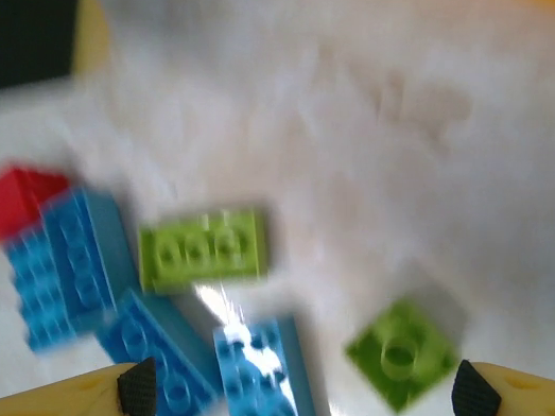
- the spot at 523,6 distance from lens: 0.16 metres
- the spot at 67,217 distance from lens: 0.22 metres
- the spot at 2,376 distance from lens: 0.25 metres
